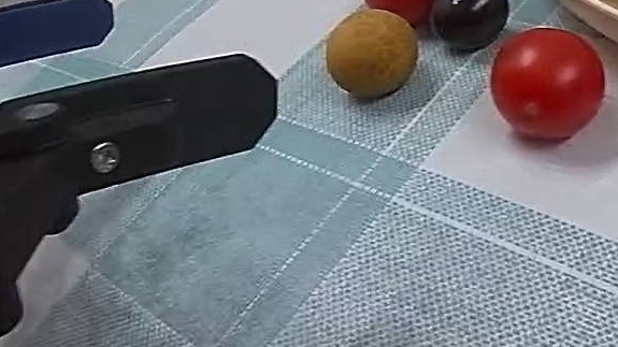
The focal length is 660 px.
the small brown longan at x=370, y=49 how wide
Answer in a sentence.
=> The estimated width of the small brown longan at x=370, y=49 is 3 cm.
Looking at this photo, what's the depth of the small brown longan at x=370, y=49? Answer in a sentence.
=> Relative to the camera, the small brown longan at x=370, y=49 sits at a depth of 19 cm.
